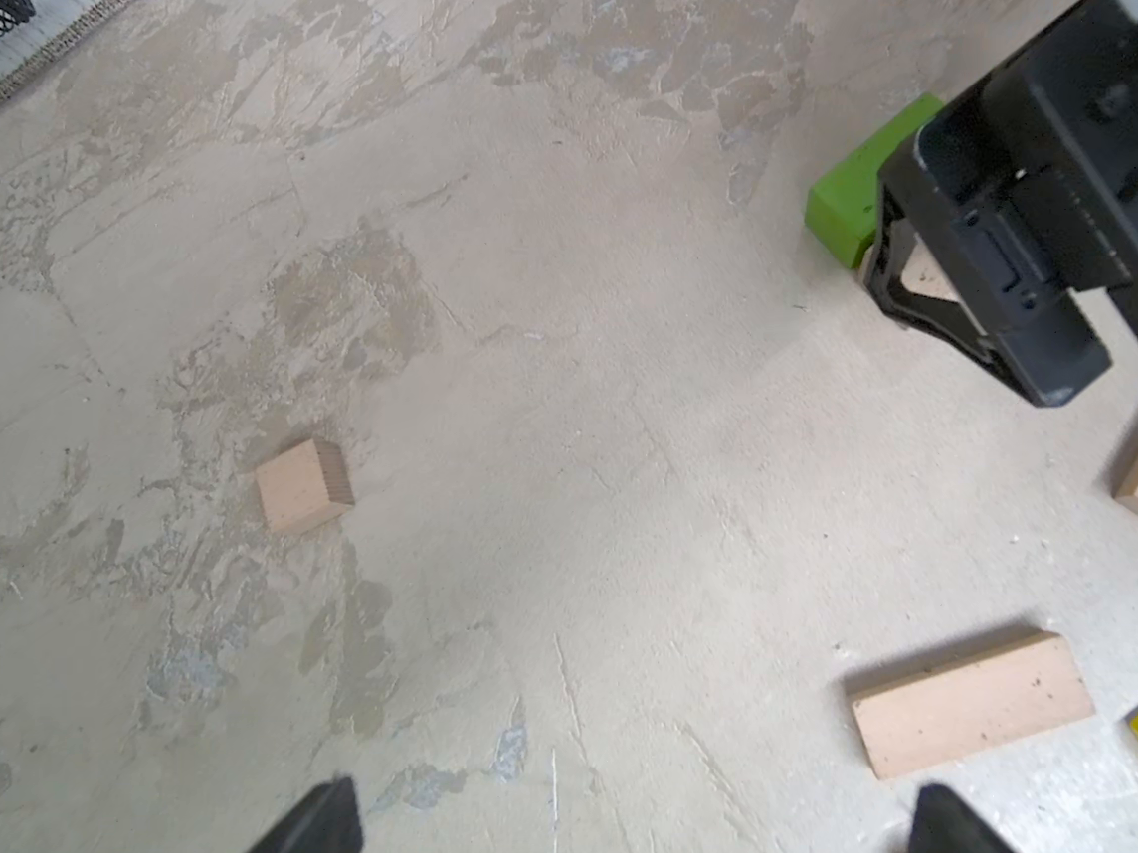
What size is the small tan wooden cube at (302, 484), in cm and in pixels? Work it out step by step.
Physical span ≈ 3.4 cm
Edge pixels: (290, 448), (316, 527)
Span in the image = √((316 - 290)² + (527 - 448)²) = 83 px
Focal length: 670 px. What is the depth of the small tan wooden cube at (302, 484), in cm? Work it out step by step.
Distance = focal length × physical span / span in the image = 670 × 3.4 / 83 = 27.4 cm
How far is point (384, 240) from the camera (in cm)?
33.2
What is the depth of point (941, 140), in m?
0.14
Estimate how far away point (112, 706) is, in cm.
29.8
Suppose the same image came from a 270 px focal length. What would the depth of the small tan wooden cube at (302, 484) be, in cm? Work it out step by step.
Distance = focal length × physical span / span in the image = 270 × 3.4 / 83 = 11.1 cm
